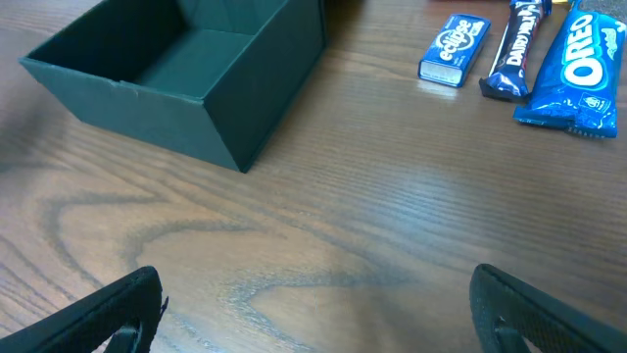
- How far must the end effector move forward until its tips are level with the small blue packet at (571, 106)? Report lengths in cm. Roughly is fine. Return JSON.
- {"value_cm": 15}
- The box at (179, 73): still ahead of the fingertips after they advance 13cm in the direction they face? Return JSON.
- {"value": true}
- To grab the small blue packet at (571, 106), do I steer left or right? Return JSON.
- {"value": "right"}
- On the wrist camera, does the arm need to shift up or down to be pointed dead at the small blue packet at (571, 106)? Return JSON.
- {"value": "up"}
